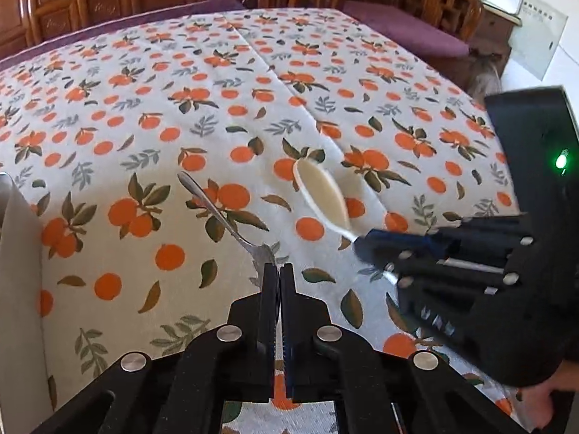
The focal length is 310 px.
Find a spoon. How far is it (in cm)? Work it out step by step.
Position in the image: (319, 189)
Opposite edges: (310, 208), (341, 192)
Span in pixels = sqrt((341 - 310)^2 + (208 - 192)^2) = 35 px
Real span: about 2.7 cm
Distance = focal length * real span / span in pixels = 310 * 2.7 / 35 = 23.9 cm
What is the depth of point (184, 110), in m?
0.311
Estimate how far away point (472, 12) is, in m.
0.906
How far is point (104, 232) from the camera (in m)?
0.205
